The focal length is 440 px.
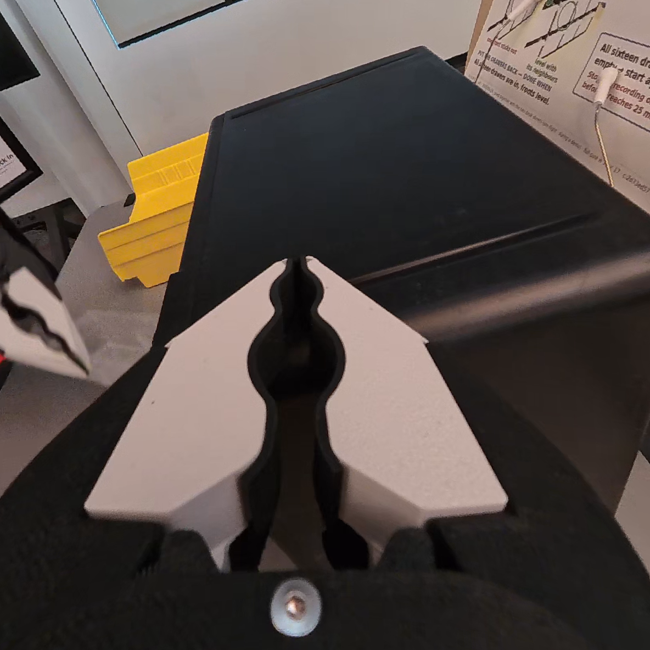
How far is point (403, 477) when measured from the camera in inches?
2.79

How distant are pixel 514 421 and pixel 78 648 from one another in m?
0.070

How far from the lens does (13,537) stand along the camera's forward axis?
6.1 cm

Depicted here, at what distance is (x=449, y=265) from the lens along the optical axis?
14.0 centimetres

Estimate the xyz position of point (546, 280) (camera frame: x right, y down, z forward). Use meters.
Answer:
(0.062, -0.014, 0.128)

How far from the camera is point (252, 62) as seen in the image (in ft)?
8.430

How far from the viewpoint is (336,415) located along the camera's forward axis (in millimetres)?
81

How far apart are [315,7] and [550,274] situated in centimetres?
295.5

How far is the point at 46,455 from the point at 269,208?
5.67 inches

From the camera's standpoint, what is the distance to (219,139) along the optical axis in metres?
0.279

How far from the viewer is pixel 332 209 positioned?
18.0 centimetres

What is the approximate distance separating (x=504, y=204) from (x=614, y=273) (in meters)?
0.043

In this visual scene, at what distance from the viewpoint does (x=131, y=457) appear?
0.072 meters

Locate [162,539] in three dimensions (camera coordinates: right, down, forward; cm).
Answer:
(-2.3, 3.0, 6.3)

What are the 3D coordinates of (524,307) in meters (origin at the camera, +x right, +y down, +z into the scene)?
(0.056, -0.006, 0.128)

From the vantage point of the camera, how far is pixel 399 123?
8.59 inches

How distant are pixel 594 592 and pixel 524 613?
1.3 centimetres
